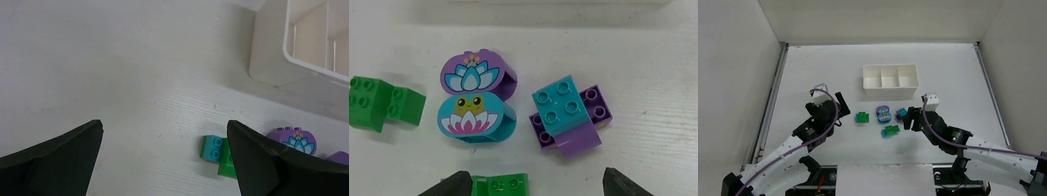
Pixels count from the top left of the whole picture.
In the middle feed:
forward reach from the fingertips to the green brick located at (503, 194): 4.2 centimeters.
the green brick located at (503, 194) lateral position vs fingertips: Left: 2.9 centimeters.
